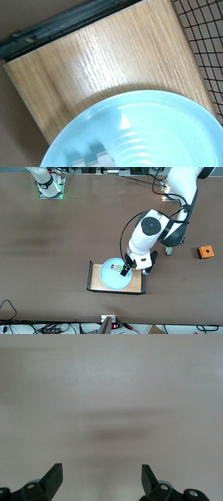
what depth is pixel [47, 96] at
Measure in meters. Answer in a sentence. -> The camera depth at pixel [47, 96] is 0.23 m.
What distance is pixel [93, 131] from the camera at, in meters? Answer in a sentence. -> Seen from the camera, pixel [93, 131] lies at a depth of 0.24 m.
Please report the distance between the lens and pixel [191, 103]. Measure in meters. Answer in a sentence. -> Measured from the camera, pixel [191, 103] is 0.23 m away.
Tell me how far it is between pixel [191, 103] and pixel [159, 155]. Measure in meters. Answer in a sentence. -> The distance separating pixel [191, 103] and pixel [159, 155] is roughly 0.06 m.
Find the distance between pixel [17, 152] and the camera. Measure in meters. Answer in a sentence. -> Pixel [17, 152] appears at a camera distance of 0.39 m.
Please give distance of pixel [17, 152] from pixel [21, 102]. Measure in meters. Answer in a sentence. -> A string stretched from pixel [17, 152] to pixel [21, 102] would measure 0.07 m.
Would you say pixel [21, 102] is behind pixel [159, 155], depth-wise, from the camera's view? -> yes
Report the depth value at pixel [188, 166]. Measure in meters. Answer in a sentence. -> Judging by eye, pixel [188, 166] is 0.26 m from the camera.
